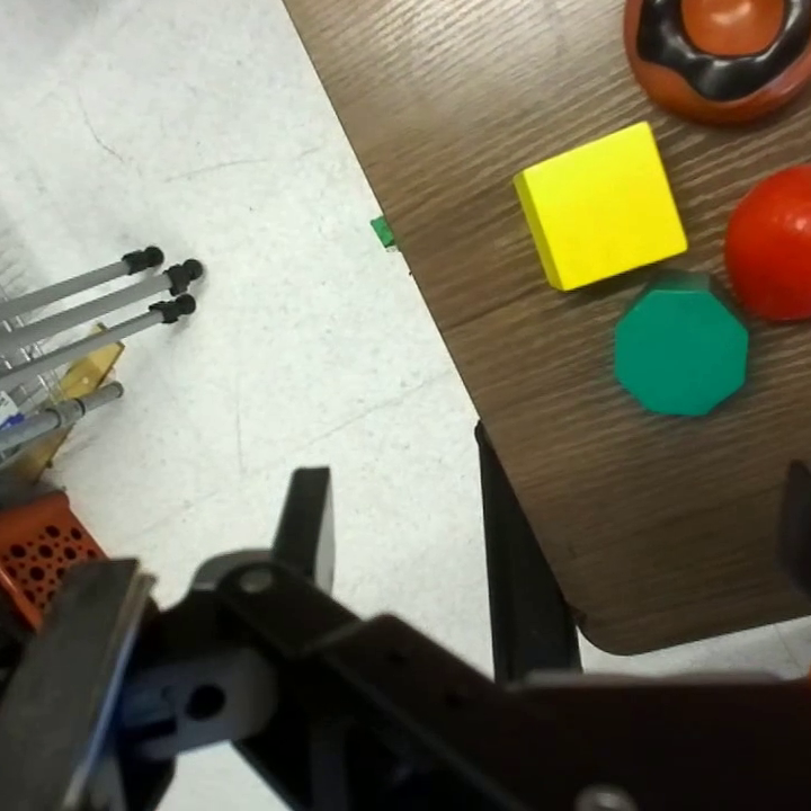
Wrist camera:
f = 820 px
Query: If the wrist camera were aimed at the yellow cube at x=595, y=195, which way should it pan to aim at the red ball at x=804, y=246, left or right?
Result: right
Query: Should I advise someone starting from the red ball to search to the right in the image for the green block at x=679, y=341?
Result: no
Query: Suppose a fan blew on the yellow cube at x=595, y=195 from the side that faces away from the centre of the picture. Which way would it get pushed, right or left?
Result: left
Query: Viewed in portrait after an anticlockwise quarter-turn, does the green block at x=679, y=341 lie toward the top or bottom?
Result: top
